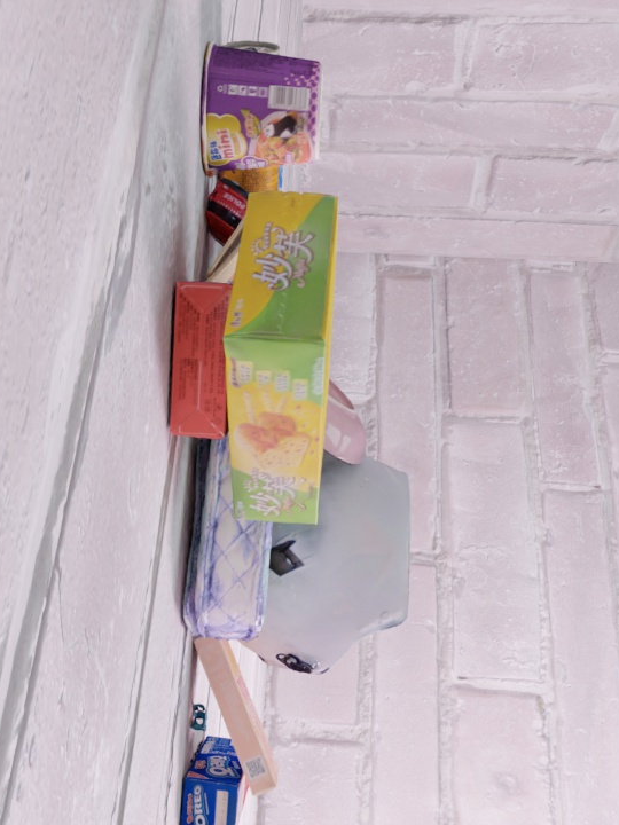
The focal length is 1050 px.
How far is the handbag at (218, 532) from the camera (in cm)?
94.5
